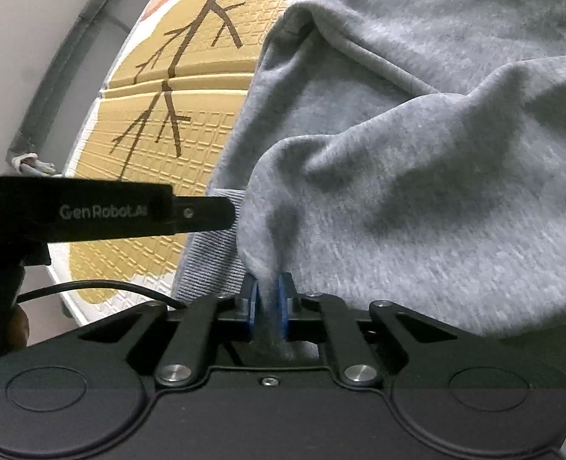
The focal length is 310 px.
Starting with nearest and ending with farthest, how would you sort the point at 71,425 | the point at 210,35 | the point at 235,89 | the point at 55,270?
the point at 71,425
the point at 235,89
the point at 210,35
the point at 55,270

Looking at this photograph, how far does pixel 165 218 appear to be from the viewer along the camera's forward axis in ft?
0.43

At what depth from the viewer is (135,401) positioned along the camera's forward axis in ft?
0.15

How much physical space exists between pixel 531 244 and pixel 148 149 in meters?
0.33

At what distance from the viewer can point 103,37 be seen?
3.267 feet

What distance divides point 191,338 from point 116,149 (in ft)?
1.12

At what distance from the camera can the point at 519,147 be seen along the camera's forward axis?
5.36 inches

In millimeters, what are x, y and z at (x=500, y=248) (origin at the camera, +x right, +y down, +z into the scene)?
(111, 11, 135)

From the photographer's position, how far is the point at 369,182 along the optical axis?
0.17 meters

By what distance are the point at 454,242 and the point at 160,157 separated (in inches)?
10.19

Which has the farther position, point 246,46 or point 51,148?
point 51,148

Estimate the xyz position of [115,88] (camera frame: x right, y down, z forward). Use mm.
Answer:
(-245, -206, 392)

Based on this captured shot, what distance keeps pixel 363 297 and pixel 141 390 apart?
0.425ft

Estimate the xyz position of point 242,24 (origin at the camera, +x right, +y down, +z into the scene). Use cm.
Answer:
(-4.0, -21.1, 27.9)

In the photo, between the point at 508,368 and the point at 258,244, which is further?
the point at 258,244

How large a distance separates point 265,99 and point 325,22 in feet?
0.24

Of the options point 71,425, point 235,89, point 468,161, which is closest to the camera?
point 71,425

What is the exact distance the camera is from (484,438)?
0.04 m

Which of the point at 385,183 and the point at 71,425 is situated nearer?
the point at 71,425

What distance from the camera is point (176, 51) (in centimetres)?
32.6

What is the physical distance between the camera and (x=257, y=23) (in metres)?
0.27

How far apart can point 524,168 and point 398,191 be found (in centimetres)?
7.6

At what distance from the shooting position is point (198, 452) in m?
0.04
